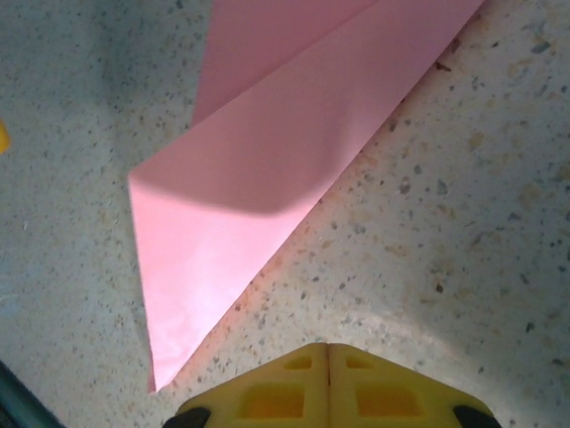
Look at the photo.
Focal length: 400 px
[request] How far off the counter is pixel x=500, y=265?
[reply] It's 0.0 cm up.
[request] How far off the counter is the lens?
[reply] The camera is at 9.6 cm.
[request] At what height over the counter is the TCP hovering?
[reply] The tips are 2.5 cm up.
